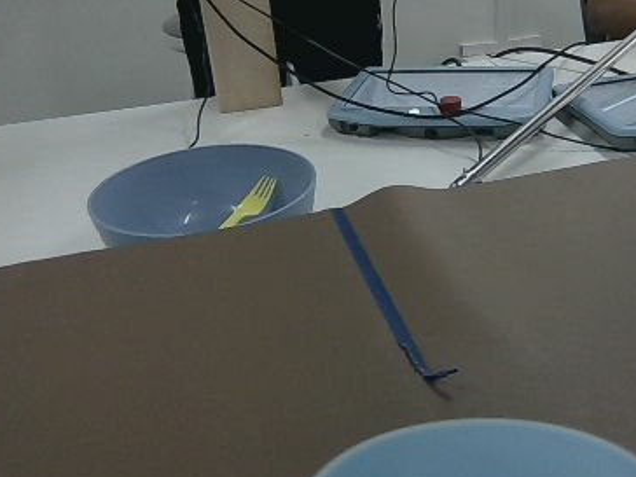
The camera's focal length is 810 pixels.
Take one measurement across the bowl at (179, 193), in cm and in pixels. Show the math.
Actual span: about 19.6 cm
Opposite edges: (87, 208), (315, 171)
Apparent span = sqrt((315 - 87)^2 + (208 - 171)^2) = 231 px
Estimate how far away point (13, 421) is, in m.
0.43
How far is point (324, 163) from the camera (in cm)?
98.1
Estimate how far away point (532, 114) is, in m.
1.03
